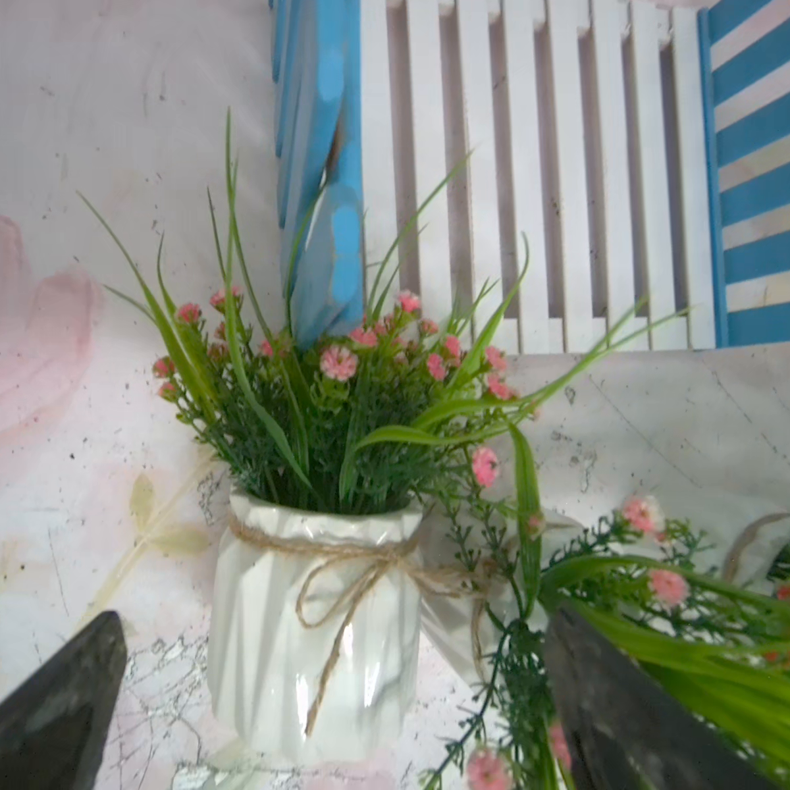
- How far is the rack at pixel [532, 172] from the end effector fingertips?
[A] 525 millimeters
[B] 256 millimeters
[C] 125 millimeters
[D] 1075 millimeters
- B
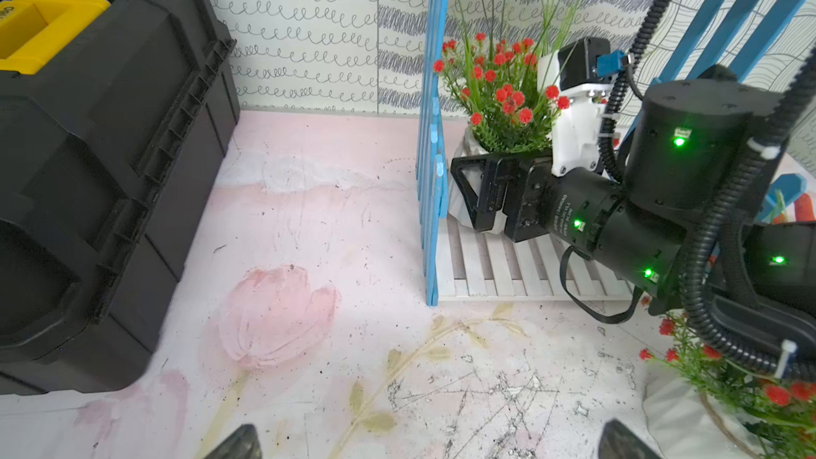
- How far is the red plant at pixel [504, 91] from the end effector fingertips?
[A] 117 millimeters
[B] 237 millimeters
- B
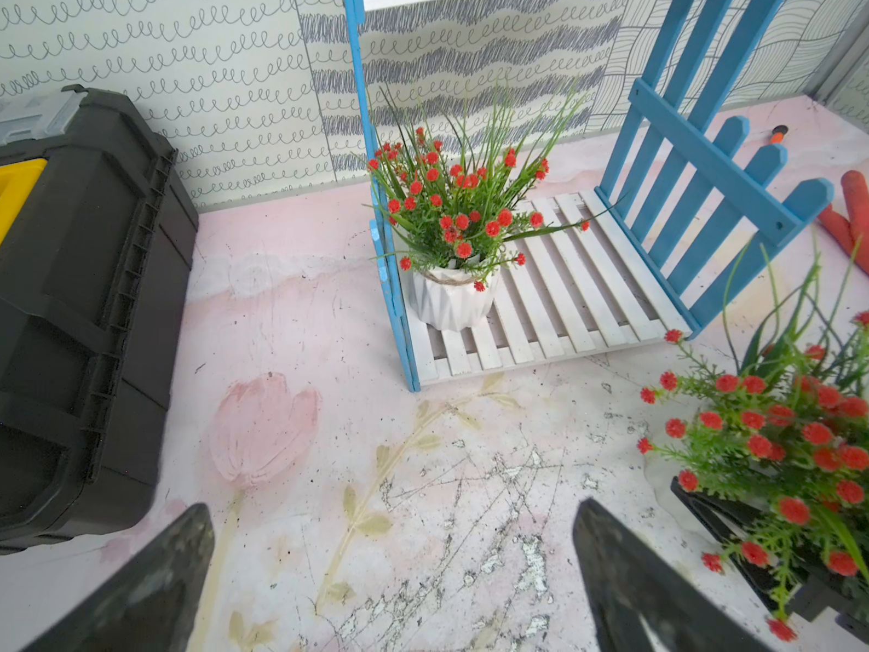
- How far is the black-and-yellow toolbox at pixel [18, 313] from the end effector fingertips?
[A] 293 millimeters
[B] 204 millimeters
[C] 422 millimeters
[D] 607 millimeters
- A
